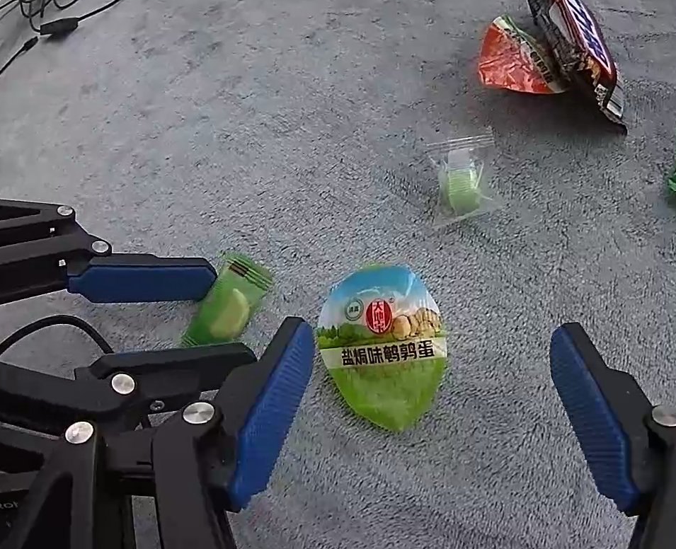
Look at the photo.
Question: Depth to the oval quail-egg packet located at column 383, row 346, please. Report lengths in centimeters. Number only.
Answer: 12.6

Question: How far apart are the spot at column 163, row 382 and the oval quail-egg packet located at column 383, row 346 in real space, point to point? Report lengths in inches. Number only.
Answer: 2.6

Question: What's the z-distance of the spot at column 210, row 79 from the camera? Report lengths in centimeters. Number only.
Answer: 21.9

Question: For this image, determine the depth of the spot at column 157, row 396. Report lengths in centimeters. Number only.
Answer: 11.6

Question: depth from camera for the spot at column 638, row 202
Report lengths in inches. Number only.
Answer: 5.1

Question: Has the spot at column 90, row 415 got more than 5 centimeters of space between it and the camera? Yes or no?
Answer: yes

